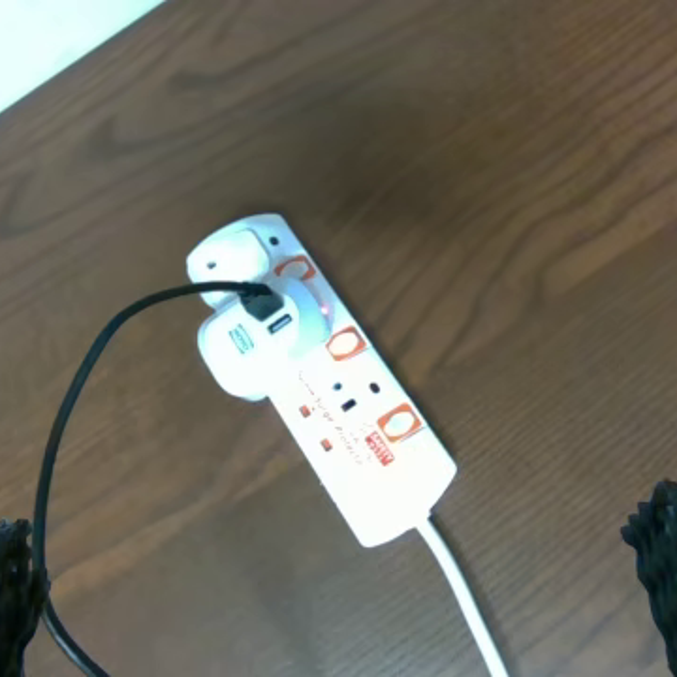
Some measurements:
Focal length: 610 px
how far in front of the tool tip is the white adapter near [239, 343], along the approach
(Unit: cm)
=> 22.3cm
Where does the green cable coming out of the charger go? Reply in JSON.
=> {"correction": "The cable coming out of the charger is black, not green", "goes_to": "the lower left, out of view"}
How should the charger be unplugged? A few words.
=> Grip its body, not the cable
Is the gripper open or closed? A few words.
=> Open, fingers wide apart
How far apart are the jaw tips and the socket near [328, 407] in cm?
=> 24.8cm
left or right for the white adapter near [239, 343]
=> Left
